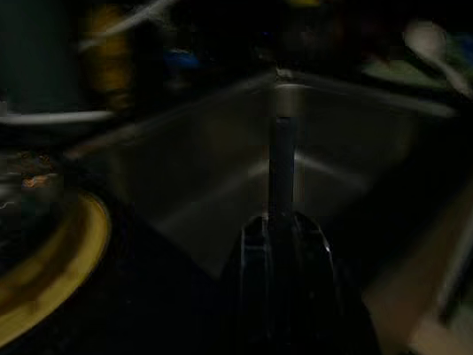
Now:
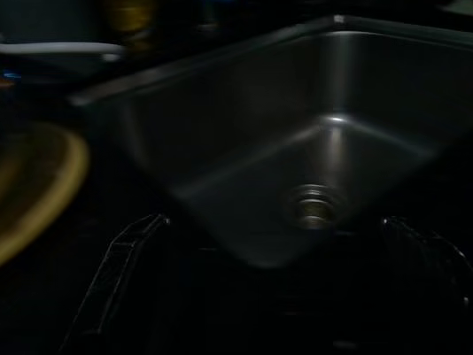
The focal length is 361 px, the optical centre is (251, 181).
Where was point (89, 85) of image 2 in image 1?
[80, 142]
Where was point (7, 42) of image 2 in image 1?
[15, 113]
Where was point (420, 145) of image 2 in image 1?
[353, 176]
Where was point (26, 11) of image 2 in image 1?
[33, 89]
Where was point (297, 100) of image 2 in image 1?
[252, 141]
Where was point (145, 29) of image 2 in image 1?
[125, 90]
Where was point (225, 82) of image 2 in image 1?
[193, 132]
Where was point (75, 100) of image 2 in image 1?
[71, 156]
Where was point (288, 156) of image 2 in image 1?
[247, 189]
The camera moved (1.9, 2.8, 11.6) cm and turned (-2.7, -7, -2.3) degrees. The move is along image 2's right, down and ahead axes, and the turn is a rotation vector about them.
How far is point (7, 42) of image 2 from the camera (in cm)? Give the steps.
Match in image 1: (15, 113)
Lens distortion: small
With the camera's turn undone = (15, 113) rotated by (2.7, 7, 2.3) degrees = (75, 92)
Shift in x = 75 − 7 = 68 px
Pixels from centre = 75 − 251 = -176 px
Depth = (focal length × move right − pixels from centre × move ahead) / shift = (361 × 1.9 − (-176) × 11.6) / 68 = (685.9 − (-2041.6)) / 68 = 2727.5 / 68 = 40.1 cm
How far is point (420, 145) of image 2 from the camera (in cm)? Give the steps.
Match in image 1: (353, 176)
Lens distortion: small
With the camera's turn undone = (353, 176) rotated by (2.7, 7, 2.3) degrees = (403, 164)
Shift in y = 164 − 145 = 19 px
Pixels from centre = 164 − 181 = -17 px
Depth = (focal length × move down − pixels from centre × move ahead) / shift = (361 × 2.8 − (-17) × 11.6) / 19 = (1010.8 − (-197.2)) / 19 = 1208 / 19 = 63.6 cm
